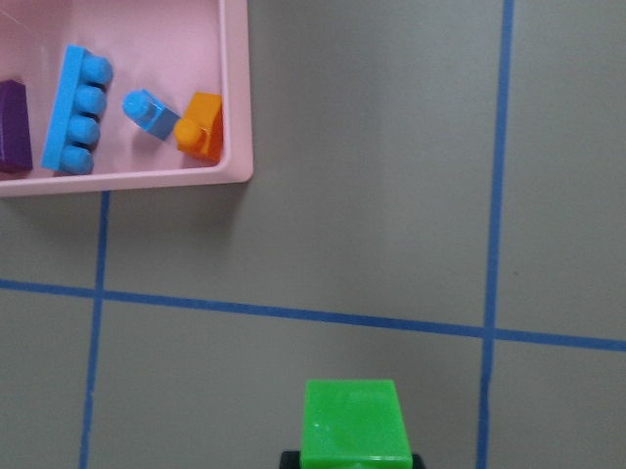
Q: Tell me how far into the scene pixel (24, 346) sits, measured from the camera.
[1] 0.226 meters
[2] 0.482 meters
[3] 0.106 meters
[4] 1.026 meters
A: 2
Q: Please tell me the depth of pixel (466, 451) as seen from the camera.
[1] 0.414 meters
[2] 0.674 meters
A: 1
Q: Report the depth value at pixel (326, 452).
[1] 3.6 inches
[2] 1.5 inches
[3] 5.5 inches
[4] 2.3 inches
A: 3
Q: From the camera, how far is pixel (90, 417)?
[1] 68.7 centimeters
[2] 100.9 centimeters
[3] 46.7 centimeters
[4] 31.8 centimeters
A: 3
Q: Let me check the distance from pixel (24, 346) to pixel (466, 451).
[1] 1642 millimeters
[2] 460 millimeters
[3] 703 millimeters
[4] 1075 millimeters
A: 2
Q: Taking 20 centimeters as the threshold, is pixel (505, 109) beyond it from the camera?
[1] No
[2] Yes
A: 2
